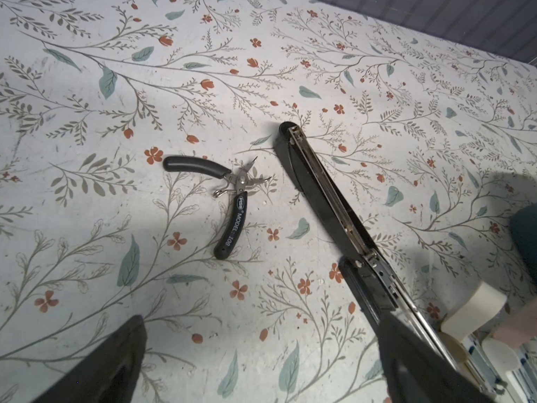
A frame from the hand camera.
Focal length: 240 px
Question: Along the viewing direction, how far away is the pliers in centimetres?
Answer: 20.7

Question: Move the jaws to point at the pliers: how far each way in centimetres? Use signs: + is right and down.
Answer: -7.3, -1.6

